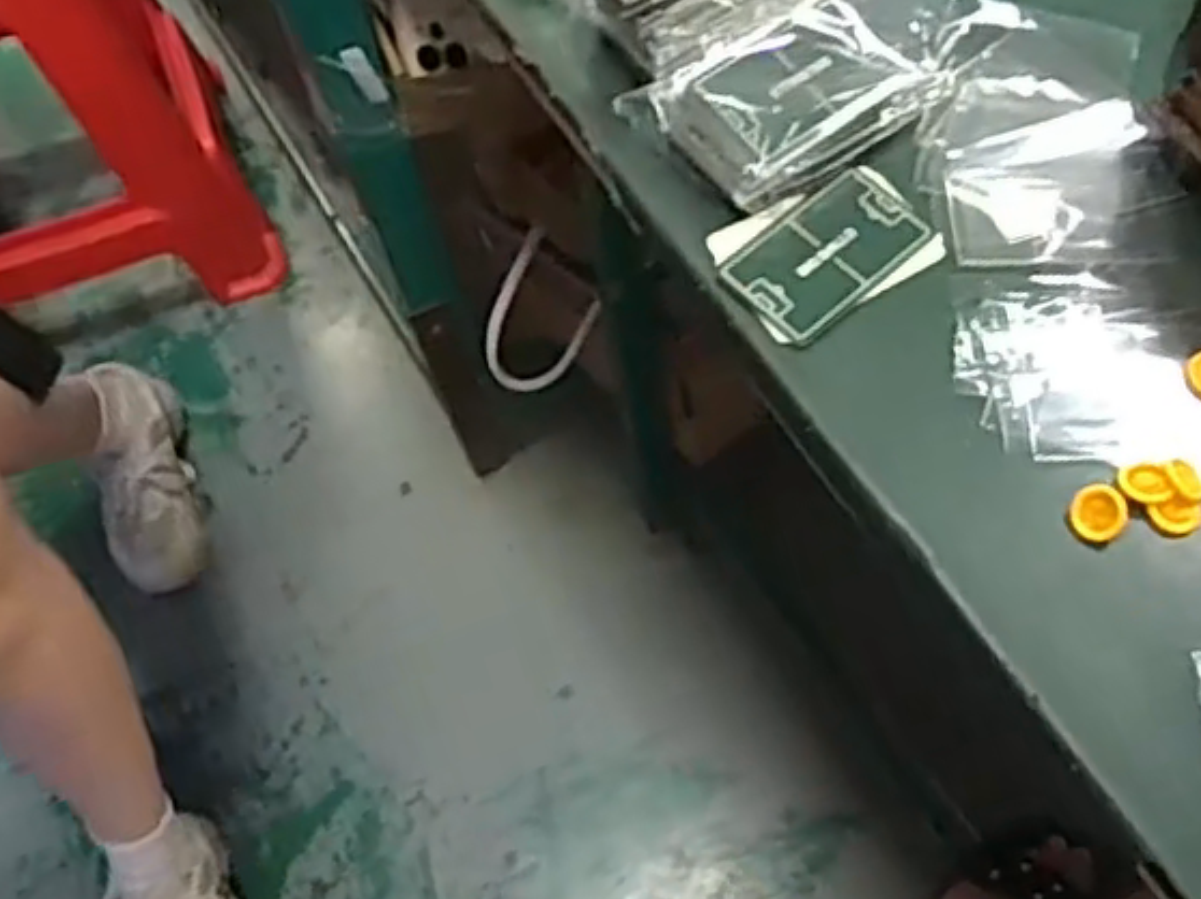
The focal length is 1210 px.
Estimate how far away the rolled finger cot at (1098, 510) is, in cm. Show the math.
Edge pixels: (1066, 517), (1130, 517)
Real span ≈ 2.4 cm
Span in the image = 1130 - 1066 = 64 px
Depth = focal length × real span / span in the image = 1210 × 2.4 / 64 = 45.4 cm
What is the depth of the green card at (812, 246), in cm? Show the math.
Edge pixels: (752, 314), (905, 196)
Real span ≈ 8.1 cm
Span in the image = √((905 - 752)² + (314 - 196)²) = 193 px
Depth = focal length × real span / span in the image = 1210 × 8.1 / 193 = 50.8 cm
